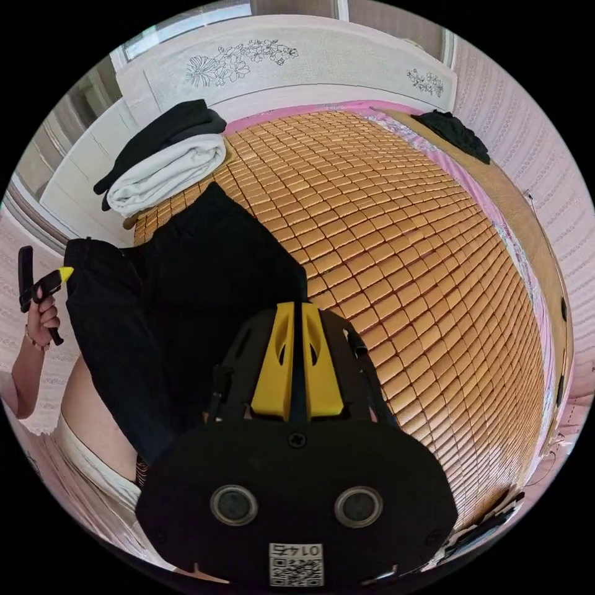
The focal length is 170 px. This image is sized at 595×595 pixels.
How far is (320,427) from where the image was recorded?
0.154 feet

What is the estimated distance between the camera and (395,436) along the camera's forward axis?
4.2cm

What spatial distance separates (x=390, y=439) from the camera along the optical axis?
1.61 inches

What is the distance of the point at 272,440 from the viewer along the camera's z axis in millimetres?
43

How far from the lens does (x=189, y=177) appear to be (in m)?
0.229

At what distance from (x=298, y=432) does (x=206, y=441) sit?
0.100 ft

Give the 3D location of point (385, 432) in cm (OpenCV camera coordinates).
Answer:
(2.9, 4.2, 4.3)

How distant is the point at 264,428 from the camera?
0.153ft

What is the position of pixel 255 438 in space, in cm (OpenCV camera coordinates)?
(-1.3, 4.1, 4.4)

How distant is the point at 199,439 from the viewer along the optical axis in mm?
41

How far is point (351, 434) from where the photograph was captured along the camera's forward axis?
0.044m

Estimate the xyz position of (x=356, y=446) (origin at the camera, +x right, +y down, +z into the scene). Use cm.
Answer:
(1.8, 4.3, 4.1)

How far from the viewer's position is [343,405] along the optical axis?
0.196ft
